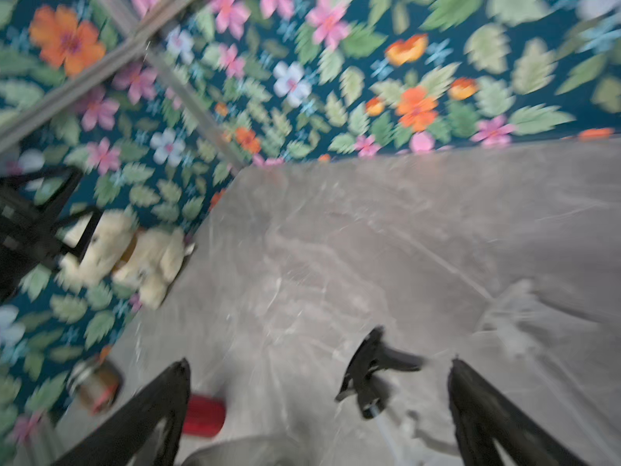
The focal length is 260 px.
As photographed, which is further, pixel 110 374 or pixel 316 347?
pixel 110 374

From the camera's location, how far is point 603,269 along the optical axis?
0.29 meters

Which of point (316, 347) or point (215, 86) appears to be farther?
point (215, 86)

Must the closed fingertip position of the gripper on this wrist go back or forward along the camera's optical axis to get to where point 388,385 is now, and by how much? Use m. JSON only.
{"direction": "forward", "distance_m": 0.220}

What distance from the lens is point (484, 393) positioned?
0.08 m

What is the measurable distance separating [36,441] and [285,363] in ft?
1.89

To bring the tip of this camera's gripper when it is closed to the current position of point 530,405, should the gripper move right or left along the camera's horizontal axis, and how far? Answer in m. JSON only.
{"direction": "right", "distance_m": 0.209}

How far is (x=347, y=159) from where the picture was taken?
2.065 feet

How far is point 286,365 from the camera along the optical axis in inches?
15.37

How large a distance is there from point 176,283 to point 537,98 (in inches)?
30.70

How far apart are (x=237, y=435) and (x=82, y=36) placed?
2.601 ft

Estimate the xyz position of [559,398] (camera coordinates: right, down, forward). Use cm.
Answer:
(23.2, 14.5, 24.7)

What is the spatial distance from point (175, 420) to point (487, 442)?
9.8cm

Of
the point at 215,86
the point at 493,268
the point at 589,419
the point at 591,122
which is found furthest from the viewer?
the point at 215,86

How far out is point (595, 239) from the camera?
30.7cm

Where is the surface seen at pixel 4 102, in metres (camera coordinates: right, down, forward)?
(-0.574, -0.228, 0.486)

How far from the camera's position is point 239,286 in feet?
1.76

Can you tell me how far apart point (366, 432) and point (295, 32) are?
23.17 inches

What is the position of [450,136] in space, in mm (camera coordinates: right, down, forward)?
(265, -171, 492)

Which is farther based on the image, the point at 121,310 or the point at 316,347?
the point at 121,310

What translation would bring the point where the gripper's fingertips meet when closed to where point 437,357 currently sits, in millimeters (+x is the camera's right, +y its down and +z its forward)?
(149, 88, 214)

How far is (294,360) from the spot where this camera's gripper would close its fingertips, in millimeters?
320

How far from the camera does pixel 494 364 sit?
28.3cm

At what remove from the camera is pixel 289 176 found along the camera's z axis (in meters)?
0.70

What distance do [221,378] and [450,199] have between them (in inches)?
18.20

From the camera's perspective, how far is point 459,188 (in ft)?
1.43

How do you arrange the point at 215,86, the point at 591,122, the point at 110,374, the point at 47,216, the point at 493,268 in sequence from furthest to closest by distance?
the point at 215,86, the point at 110,374, the point at 591,122, the point at 493,268, the point at 47,216
